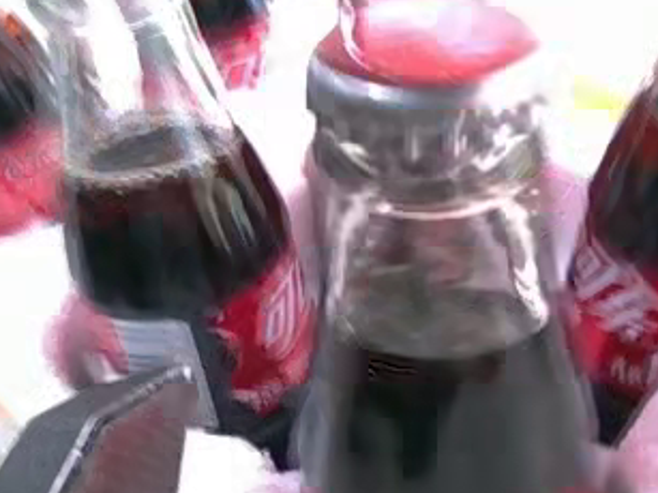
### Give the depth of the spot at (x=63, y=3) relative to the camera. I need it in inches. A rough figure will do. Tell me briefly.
From the viewpoint of this photo, the spot at (x=63, y=3) is 6 inches away.

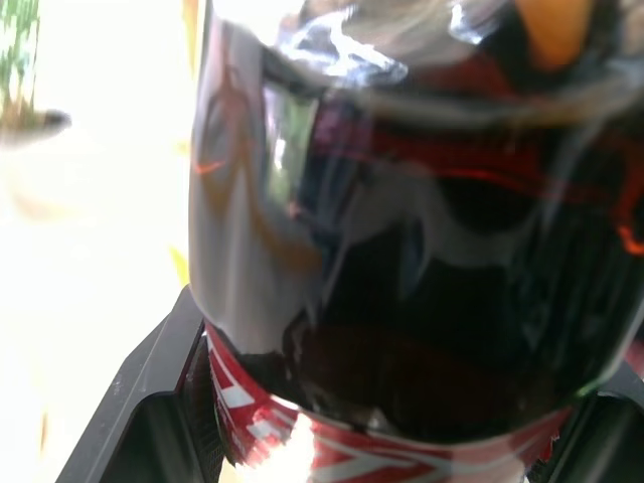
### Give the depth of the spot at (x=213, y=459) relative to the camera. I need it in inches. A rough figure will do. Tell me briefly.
From the viewpoint of this photo, the spot at (x=213, y=459) is 3 inches away.

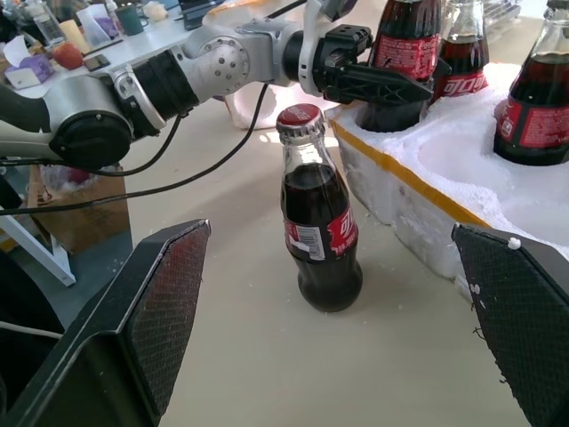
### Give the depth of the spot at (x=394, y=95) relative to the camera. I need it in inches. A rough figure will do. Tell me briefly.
From the viewpoint of this photo, the spot at (x=394, y=95) is 11 inches away.

